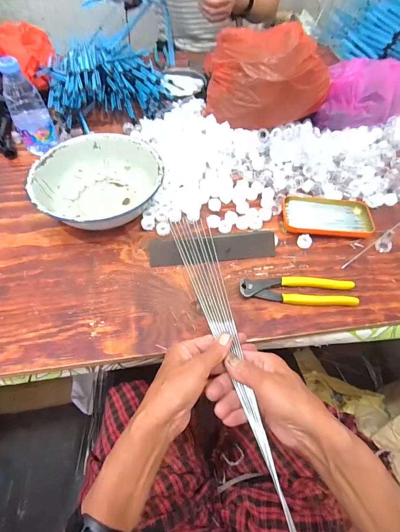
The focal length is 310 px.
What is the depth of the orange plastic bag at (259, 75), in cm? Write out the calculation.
Edge pixels: (206, 72), (329, 73)
True size parallel to the image plane ≈ 24.0 cm
Size in the image = √((329 - 206)² + (73 - 72)²) = 123 px
Distance from the camera = focal length × true size / size in the image = 310 × 24.0 / 123 = 60.5 cm
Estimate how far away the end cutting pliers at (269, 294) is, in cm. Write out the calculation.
Edge pixels: (239, 290), (357, 297)
True size parallel to the image plane ≈ 17.1 cm
Size in the image = √((357 - 239)² + (297 - 290)²) = 118 px
Distance from the camera = focal length × true size / size in the image = 310 × 17.1 / 118 = 44.9 cm
